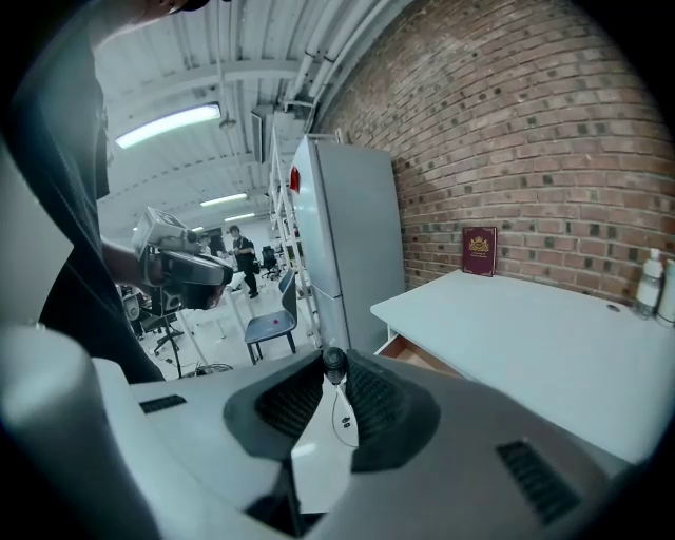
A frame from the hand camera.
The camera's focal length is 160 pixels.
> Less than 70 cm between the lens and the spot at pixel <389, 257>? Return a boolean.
False
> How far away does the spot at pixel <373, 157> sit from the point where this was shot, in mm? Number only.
804
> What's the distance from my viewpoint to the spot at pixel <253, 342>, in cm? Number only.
99.0
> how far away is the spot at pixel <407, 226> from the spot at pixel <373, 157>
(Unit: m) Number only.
0.482
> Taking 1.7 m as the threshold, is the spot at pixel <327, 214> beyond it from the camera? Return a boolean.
False
